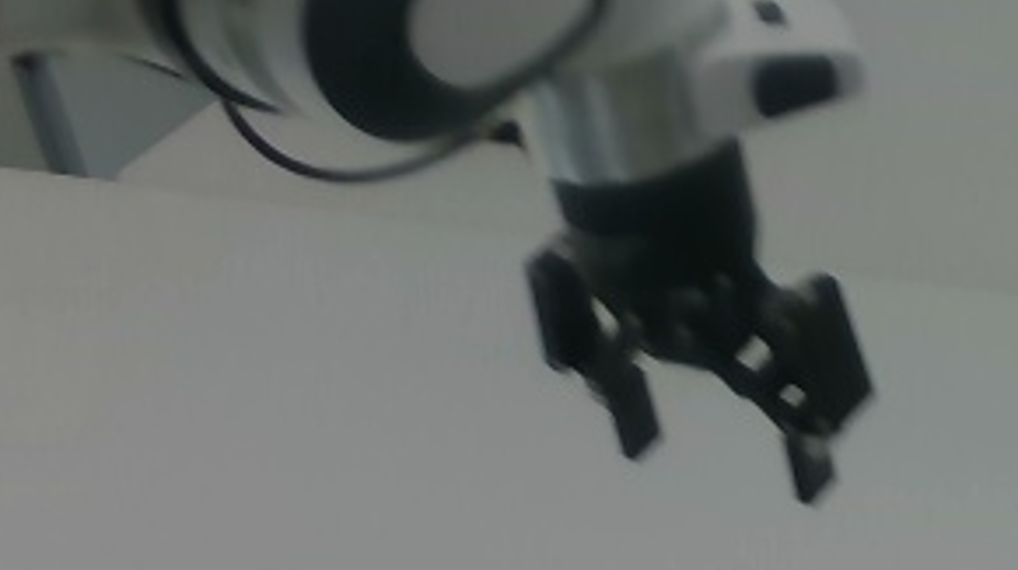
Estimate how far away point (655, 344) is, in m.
0.856
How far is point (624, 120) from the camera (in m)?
0.751
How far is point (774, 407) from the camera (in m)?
0.837
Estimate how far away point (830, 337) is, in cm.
81.9
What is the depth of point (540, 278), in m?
0.868
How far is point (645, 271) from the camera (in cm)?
79.6
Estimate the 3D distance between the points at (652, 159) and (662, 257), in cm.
4.5
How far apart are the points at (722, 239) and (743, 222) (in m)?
0.013
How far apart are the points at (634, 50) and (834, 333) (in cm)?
14.3
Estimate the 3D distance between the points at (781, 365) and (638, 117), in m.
0.135
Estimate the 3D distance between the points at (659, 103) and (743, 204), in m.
0.070
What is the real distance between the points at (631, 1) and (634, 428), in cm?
23.5
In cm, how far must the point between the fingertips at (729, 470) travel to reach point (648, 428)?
4.4
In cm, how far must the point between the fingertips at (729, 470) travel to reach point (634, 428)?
4.6
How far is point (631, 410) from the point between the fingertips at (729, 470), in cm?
4.9
